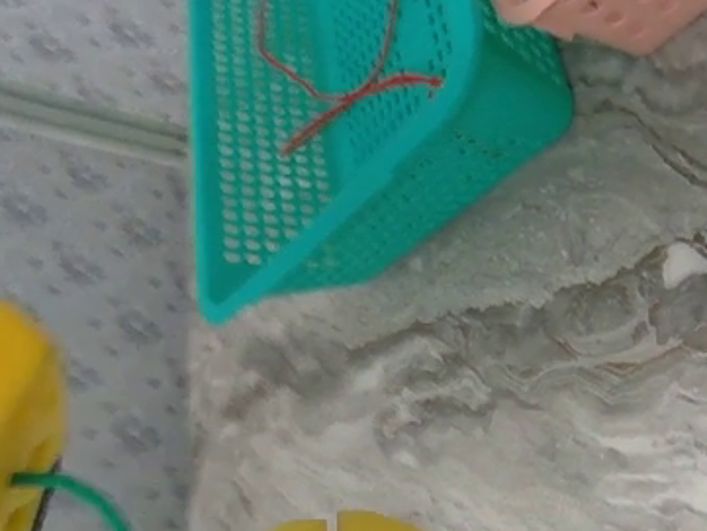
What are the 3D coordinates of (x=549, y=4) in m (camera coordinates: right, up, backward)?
(0.074, 0.098, -0.292)

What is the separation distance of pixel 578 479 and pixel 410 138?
0.557ft

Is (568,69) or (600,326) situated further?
(568,69)

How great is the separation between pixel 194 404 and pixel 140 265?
0.201 metres

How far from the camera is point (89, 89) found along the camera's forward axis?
839mm

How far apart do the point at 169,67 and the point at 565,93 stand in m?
0.556

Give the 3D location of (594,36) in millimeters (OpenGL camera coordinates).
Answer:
(102, 97, -327)

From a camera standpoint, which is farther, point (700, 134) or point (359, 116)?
point (359, 116)

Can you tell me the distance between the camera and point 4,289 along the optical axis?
0.749 m

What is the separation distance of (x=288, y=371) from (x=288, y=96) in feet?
0.679

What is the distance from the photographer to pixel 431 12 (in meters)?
0.493

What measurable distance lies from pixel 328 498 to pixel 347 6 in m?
0.364

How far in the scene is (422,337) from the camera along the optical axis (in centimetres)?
45.4

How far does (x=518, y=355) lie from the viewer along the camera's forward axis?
1.274 ft

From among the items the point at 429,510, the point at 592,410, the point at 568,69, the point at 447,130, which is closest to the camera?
the point at 447,130

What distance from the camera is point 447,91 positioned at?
0.298 m

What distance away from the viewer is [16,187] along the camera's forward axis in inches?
31.51

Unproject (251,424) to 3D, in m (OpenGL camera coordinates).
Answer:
(-0.083, -0.129, -0.618)

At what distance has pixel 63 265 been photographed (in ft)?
2.607

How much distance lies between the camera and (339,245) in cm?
40.7

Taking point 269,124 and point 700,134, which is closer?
point 700,134

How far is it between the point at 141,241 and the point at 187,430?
0.219 m

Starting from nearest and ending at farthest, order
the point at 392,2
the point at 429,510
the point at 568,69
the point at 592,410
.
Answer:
the point at 592,410 < the point at 568,69 < the point at 429,510 < the point at 392,2
